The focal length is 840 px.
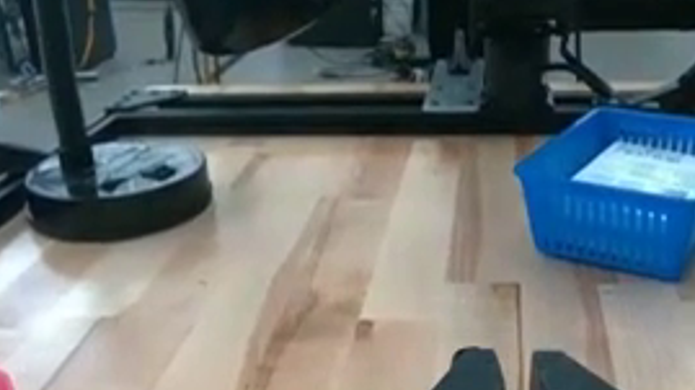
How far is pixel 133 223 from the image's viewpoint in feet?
1.486

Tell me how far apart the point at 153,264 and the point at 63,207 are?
0.076m

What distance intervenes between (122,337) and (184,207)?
108mm

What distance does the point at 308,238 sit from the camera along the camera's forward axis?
0.425 m

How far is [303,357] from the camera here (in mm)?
338

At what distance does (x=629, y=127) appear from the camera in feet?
1.507

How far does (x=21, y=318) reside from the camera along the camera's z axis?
1.258 ft

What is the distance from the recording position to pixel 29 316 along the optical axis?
0.385 metres

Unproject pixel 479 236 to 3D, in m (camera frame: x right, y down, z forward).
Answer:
(0.066, 0.021, 0.413)

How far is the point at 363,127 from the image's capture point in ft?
1.799

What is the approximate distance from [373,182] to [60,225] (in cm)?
16.8

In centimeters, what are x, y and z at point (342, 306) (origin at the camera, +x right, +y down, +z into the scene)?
(-0.1, 4.9, 37.0)

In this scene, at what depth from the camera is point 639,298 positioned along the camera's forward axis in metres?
0.351

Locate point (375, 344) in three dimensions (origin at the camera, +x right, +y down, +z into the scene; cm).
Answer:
(1.2, 6.2, 34.2)

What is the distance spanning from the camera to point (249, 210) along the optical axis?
0.456m
